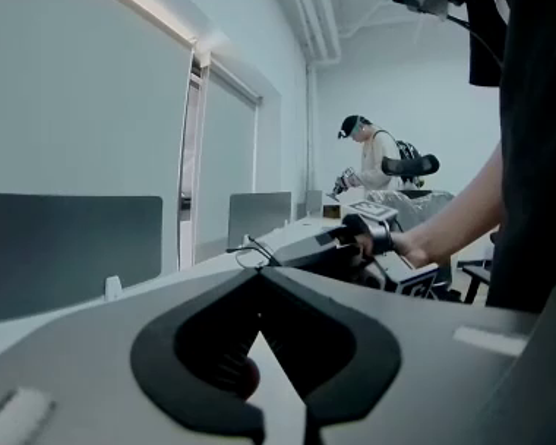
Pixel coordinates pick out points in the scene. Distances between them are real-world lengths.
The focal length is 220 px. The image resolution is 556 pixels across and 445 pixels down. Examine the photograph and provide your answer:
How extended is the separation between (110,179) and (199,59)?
0.831m

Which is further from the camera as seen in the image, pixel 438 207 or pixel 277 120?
pixel 277 120

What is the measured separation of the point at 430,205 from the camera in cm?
109.0

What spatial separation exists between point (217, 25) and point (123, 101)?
57.8 cm

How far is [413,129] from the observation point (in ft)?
7.342

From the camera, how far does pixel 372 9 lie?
1701 mm

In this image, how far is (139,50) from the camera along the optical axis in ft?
1.803

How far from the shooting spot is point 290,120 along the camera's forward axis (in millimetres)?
1861

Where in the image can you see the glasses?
[253, 256]

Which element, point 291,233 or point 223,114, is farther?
point 291,233

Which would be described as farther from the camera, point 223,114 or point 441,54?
point 441,54

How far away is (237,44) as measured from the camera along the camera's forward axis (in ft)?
2.942

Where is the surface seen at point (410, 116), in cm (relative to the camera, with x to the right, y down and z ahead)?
(161.4, -117.5, 221.8)

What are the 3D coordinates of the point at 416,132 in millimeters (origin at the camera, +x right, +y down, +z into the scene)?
(1658, -973, 2234)

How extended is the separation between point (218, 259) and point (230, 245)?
123 millimetres

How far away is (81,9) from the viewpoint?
30.4cm

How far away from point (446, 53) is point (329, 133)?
73.56 inches

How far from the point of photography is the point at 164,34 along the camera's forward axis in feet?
2.034
